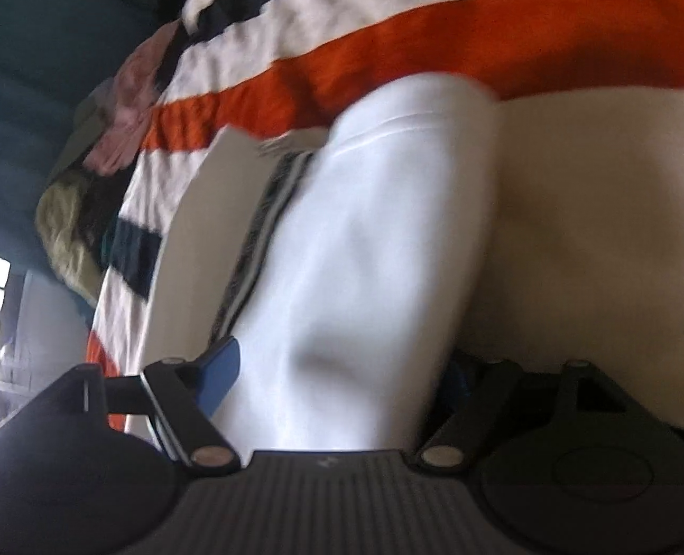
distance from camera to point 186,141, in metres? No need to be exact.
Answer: Somewhere near 0.47 m.
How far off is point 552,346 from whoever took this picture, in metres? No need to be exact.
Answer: I'd say 0.11 m.
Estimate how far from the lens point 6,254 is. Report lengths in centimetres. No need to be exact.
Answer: The camera is 119 cm from point 6,254.
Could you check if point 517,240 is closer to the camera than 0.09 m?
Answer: no
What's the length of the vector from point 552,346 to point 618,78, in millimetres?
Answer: Roughly 104 mm.
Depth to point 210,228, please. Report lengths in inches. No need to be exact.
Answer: It's about 10 in away.
